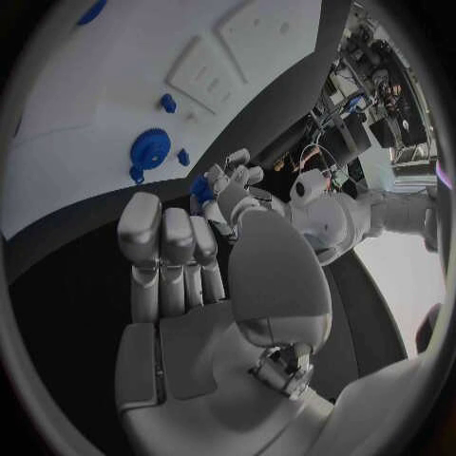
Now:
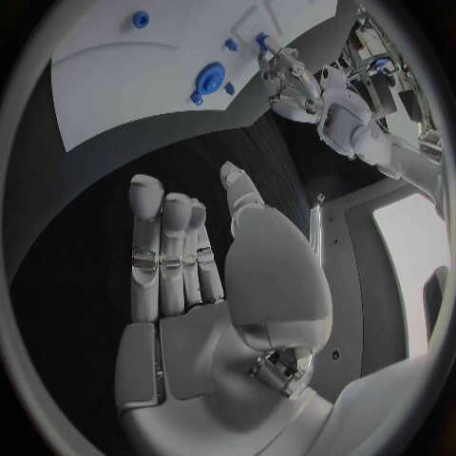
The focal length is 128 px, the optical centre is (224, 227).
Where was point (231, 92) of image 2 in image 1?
[184, 163]
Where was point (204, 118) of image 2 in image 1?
[161, 188]
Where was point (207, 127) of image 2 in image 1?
[168, 195]
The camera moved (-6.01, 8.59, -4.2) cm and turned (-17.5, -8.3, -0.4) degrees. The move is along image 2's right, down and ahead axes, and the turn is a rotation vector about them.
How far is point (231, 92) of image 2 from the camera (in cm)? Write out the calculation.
Match in image 1: (184, 163)
Lens distortion: too large to triangulate
Depth ≈ 23.5 cm
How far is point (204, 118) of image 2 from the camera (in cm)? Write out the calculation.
Match in image 1: (161, 188)
Lens distortion: too large to triangulate
Depth ≈ 32.4 cm
